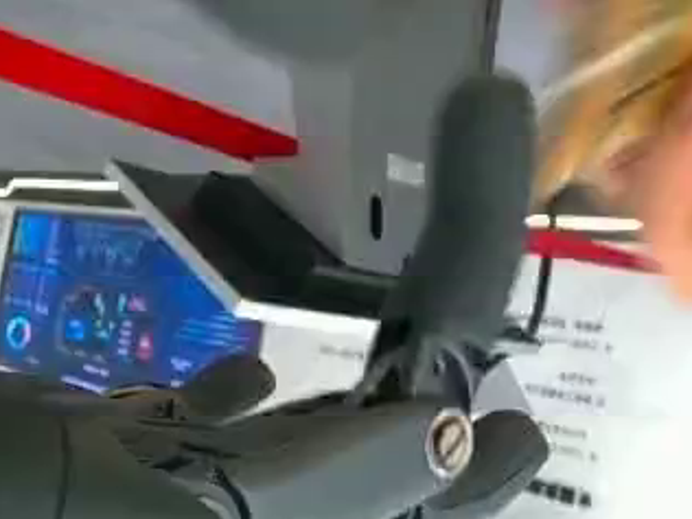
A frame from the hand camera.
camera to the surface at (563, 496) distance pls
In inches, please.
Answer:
211.9 in.
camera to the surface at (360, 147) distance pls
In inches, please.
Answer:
40.6 in.
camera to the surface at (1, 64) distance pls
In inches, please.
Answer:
36.9 in.
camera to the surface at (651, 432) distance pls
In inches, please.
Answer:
203.6 in.
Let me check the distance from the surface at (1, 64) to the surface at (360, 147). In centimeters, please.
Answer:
38.0 cm.
